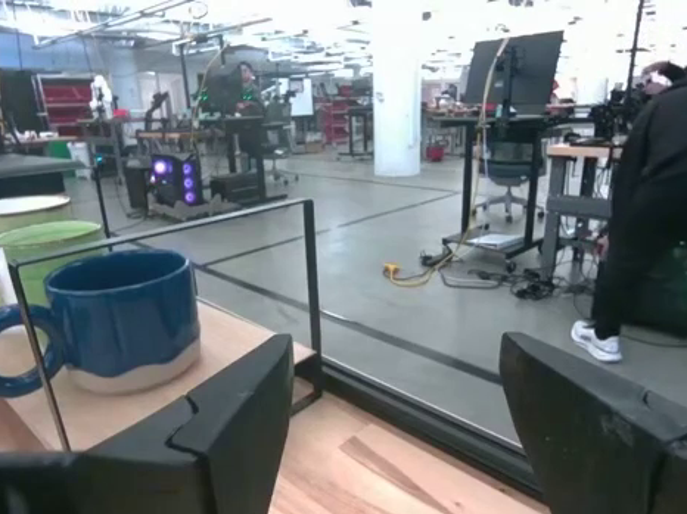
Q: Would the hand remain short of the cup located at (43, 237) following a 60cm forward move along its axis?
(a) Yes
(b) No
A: (b)
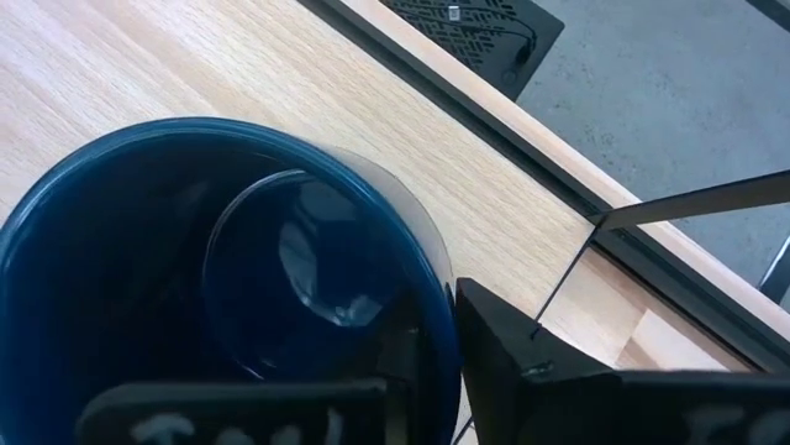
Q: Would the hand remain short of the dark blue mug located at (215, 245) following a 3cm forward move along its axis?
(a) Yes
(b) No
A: (a)
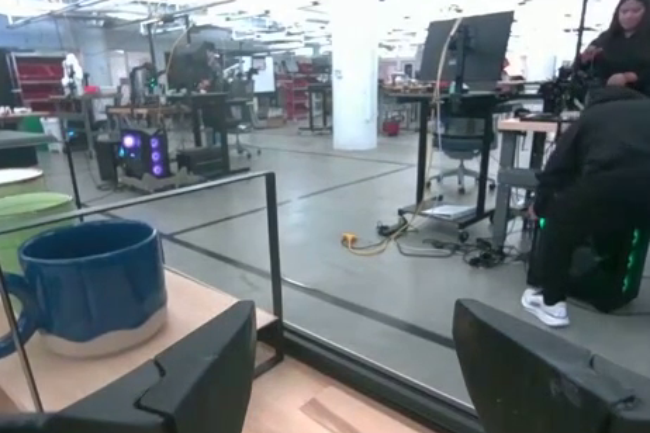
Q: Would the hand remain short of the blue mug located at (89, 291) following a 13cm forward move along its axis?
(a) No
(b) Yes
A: (b)
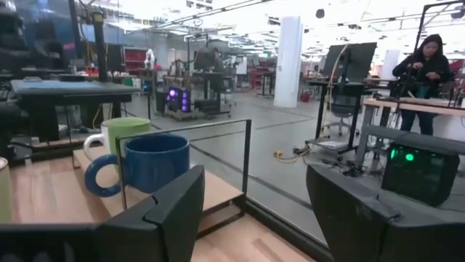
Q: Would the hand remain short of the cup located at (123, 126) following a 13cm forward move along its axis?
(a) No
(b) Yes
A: (b)
